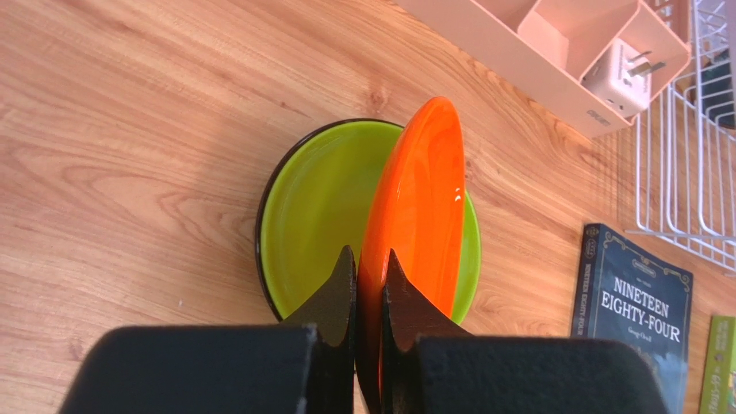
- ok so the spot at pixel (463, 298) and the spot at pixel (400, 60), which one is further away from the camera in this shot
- The spot at pixel (400, 60).
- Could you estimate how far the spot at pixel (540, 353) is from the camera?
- Around 3.3 centimeters.
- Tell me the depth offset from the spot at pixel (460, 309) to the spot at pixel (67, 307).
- Around -6.6 centimeters.
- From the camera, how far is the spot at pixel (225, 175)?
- Around 21.5 centimeters.
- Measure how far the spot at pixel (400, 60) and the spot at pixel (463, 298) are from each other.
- Around 18.4 centimeters.
